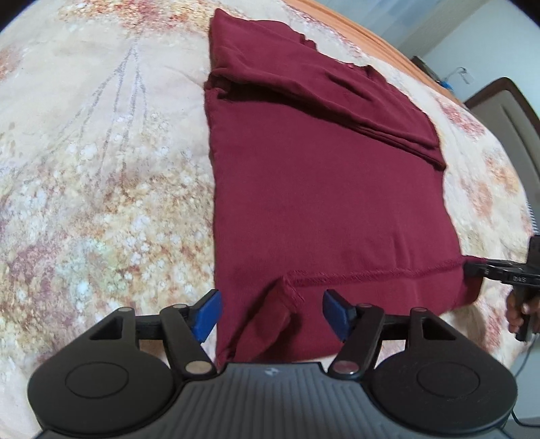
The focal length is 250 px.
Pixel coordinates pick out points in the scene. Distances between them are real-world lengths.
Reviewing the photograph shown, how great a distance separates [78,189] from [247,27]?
11.28 inches

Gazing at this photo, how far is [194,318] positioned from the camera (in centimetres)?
10.0

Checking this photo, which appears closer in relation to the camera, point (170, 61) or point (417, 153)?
point (170, 61)

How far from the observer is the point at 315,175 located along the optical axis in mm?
245

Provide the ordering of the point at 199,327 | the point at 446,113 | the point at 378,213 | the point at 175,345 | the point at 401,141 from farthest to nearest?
the point at 446,113 > the point at 401,141 > the point at 378,213 > the point at 199,327 > the point at 175,345

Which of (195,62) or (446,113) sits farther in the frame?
(446,113)

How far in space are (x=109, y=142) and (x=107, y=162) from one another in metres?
0.019

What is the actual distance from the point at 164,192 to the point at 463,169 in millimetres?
660

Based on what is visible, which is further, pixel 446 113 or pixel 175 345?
pixel 446 113

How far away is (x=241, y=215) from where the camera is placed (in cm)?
19.6

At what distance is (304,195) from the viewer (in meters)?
0.231

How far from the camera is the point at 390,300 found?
9.09 inches

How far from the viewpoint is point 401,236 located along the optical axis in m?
0.275

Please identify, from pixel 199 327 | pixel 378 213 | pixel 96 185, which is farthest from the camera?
pixel 378 213

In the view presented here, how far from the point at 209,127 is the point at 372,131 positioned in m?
0.235

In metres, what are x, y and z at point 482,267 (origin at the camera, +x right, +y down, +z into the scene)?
(0.309, 0.048, 0.273)

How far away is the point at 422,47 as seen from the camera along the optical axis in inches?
68.91

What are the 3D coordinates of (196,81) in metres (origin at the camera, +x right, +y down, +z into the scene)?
(-0.076, -0.153, 0.210)

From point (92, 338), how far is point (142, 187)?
123 millimetres

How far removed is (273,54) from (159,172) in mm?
217

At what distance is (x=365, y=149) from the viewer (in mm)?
302

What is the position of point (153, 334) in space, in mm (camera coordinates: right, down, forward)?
(-48, 40, 88)

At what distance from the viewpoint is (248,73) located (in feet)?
0.707
